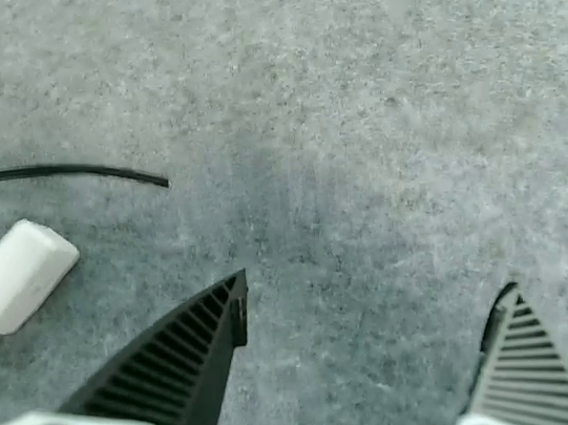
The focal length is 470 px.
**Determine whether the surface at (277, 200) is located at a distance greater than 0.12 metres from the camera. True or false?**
true

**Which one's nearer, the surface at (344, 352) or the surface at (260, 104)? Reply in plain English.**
The surface at (344, 352), it seems.

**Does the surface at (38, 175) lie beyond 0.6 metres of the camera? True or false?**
false

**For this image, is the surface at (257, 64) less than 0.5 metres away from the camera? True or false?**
true

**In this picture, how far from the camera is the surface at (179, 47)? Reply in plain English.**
Estimated at 0.273 metres.

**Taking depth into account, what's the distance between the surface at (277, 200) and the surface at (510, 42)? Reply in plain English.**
That's roughly 0.155 metres.

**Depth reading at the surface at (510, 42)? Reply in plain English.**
0.261 metres from the camera.

